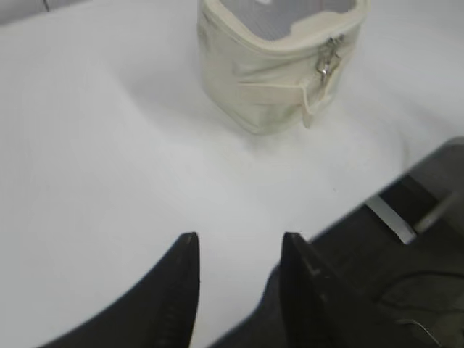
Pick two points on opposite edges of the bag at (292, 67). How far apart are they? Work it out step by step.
True size ≈ 17.7 cm
Edges: (201, 67), (344, 67)
Size in the image = 344 - 201 = 143 px
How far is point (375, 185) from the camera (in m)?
0.42
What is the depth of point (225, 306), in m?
0.34
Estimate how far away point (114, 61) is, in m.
0.54
